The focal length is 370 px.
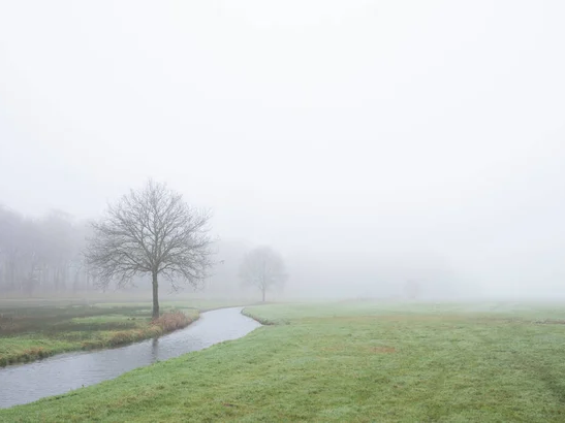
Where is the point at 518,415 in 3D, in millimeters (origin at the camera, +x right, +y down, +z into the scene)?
(8520, 7388, 13327)

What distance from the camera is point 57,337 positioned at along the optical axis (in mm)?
32396

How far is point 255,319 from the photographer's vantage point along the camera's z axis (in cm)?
5626

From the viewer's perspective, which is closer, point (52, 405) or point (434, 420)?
point (434, 420)

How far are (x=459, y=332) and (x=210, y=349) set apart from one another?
21483mm

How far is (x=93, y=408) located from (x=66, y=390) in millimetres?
5579

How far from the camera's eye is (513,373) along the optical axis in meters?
18.7

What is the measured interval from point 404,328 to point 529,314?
91.6ft

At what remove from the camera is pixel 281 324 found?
4591 centimetres

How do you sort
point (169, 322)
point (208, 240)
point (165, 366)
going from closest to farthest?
1. point (165, 366)
2. point (169, 322)
3. point (208, 240)

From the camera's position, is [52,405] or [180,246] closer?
[52,405]

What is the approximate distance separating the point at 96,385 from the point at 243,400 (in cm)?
867

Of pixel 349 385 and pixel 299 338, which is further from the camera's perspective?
pixel 299 338

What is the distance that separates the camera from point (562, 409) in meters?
13.7

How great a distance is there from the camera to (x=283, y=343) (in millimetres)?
29420

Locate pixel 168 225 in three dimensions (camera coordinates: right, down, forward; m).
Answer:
(-14.91, 1.87, 49.52)

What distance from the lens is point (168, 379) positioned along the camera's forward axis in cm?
1928

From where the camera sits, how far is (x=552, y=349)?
24.0 m

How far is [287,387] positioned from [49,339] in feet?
78.9

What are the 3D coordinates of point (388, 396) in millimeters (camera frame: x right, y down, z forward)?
(4488, 7824, 15657)

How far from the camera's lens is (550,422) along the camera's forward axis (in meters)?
12.6

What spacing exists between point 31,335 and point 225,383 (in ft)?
76.4

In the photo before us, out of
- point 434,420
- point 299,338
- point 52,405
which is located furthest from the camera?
point 299,338
